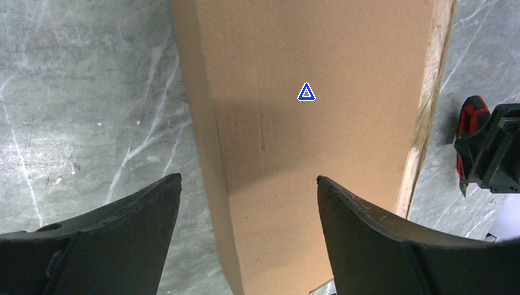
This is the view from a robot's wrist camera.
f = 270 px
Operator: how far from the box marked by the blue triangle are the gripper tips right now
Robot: 6.2 cm.
